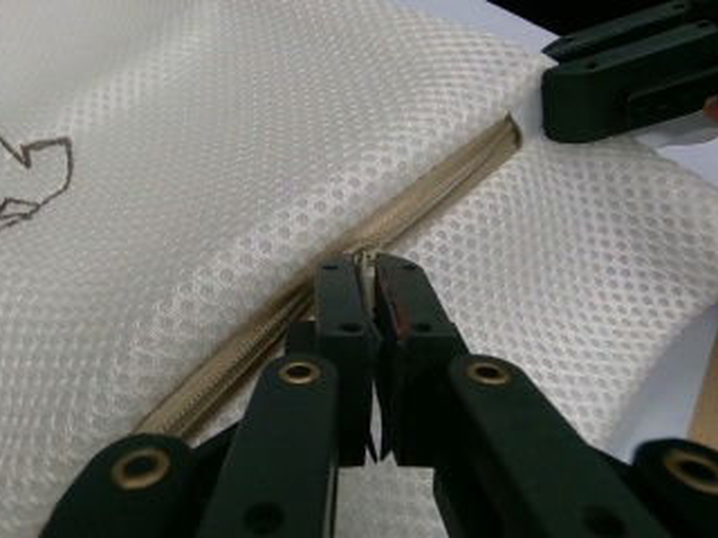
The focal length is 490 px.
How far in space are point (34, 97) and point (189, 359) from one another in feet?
0.515

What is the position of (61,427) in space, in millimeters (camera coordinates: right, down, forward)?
(-58, 31, 89)

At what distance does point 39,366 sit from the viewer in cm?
10.2

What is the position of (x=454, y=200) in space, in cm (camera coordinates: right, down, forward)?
(2.6, -1.9, 13.7)

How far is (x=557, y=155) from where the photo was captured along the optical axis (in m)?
0.161

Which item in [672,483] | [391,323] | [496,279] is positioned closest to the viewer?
[672,483]

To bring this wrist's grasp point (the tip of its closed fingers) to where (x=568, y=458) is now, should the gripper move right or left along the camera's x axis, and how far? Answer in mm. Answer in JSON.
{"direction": "right", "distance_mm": 23}

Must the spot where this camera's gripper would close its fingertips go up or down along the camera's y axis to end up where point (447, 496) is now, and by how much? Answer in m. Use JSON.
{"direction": "down", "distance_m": 0.026}

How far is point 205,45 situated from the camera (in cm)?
19.5

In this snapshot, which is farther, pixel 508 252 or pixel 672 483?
pixel 508 252

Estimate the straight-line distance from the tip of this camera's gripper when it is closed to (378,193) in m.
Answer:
0.025

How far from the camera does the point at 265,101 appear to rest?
0.547 ft

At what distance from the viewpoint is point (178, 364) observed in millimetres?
92

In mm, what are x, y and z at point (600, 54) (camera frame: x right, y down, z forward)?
(71, -64, 151)

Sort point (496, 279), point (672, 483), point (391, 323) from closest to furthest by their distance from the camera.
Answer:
point (672, 483)
point (391, 323)
point (496, 279)

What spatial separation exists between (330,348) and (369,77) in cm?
10.8

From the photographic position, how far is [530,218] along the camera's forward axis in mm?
148

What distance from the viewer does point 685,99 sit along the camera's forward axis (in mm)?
146

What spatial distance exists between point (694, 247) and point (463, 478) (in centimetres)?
12.8

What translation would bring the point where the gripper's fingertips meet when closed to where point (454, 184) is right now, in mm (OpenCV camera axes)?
(26, -30, 22)

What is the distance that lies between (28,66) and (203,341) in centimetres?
17.9

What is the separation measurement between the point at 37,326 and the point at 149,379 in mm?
45

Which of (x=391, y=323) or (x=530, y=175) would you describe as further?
(x=530, y=175)

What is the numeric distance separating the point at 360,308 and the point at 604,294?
95 millimetres

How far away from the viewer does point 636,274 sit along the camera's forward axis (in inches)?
6.00

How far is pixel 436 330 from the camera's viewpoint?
7.7 cm
